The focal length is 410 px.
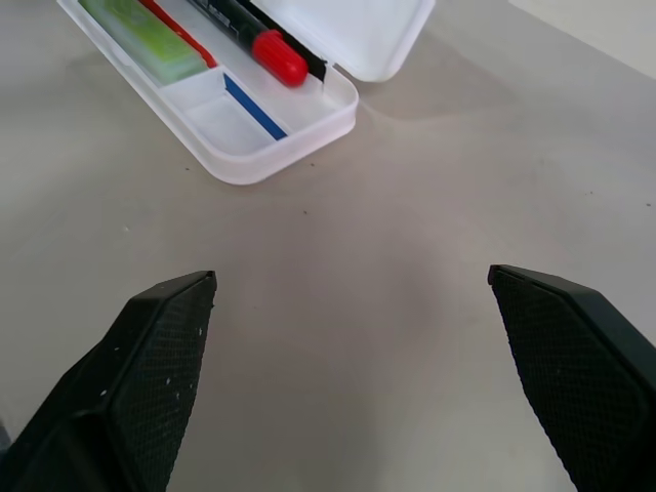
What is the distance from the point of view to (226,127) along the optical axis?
0.202 m

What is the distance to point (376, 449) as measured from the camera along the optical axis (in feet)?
0.378

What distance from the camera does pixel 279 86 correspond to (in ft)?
0.732

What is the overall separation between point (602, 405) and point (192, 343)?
0.243 feet

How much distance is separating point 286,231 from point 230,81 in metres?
0.090

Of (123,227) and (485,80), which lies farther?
(485,80)

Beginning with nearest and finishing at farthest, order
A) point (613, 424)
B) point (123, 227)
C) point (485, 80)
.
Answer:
point (613, 424) < point (123, 227) < point (485, 80)

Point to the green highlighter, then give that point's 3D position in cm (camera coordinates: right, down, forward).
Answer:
(144,36), at (-9.2, -10.8, 20.7)

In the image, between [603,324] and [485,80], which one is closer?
[603,324]

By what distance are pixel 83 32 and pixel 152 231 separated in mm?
150

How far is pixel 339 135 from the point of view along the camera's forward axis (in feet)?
0.676

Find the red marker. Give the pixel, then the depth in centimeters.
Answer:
(269,46), 21.6 centimeters

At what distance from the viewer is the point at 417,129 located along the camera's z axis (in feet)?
0.713

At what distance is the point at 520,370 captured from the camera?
0.288ft

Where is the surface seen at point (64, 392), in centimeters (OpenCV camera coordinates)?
(-3.7, 2.1, 5.8)

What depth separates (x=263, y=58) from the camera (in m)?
0.220

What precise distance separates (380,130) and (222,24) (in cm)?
11.3

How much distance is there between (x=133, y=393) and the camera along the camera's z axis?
0.060 metres

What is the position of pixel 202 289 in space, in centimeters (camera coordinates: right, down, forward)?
(-2.8, 1.0, 9.3)
